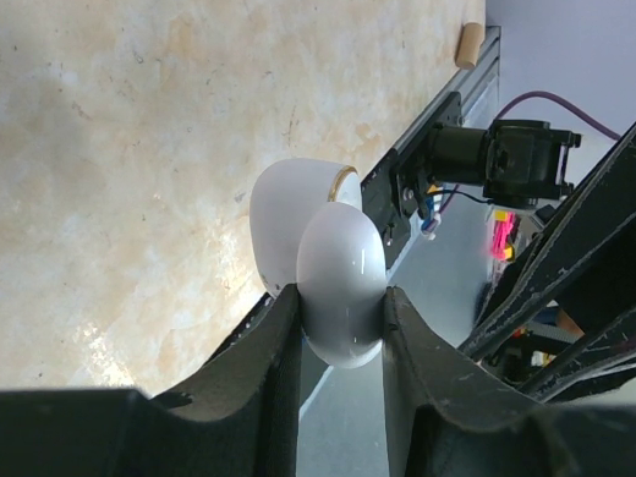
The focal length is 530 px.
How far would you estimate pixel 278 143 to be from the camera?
0.351 metres

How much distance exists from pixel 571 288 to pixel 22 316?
21.2 cm

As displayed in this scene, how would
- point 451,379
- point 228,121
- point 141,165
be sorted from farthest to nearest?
point 228,121
point 141,165
point 451,379

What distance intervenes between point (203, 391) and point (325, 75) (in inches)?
13.35

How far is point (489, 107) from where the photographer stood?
79.5 centimetres

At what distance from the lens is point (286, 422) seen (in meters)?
0.093

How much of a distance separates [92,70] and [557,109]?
745 mm

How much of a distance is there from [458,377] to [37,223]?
0.194 metres

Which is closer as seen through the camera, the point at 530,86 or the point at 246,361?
the point at 246,361

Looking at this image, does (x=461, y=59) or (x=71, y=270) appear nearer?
(x=71, y=270)

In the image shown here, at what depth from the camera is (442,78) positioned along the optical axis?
606 millimetres

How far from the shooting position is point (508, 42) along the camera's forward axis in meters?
0.771

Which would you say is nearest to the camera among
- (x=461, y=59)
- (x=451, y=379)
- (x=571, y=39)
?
(x=451, y=379)

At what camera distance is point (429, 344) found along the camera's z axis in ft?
0.327

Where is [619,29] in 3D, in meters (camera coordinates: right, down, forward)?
(0.406, -0.281, 0.682)

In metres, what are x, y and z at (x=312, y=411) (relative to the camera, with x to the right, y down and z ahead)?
(-0.004, 0.148, 0.454)

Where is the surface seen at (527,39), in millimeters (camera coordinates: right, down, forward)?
(308, -292, 753)

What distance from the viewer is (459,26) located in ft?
2.047

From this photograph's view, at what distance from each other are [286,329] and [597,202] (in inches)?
4.43

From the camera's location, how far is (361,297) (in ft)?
0.427

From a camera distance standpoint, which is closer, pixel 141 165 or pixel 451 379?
pixel 451 379

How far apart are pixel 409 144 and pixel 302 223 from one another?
42.1 cm

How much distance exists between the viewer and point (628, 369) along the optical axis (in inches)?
7.12
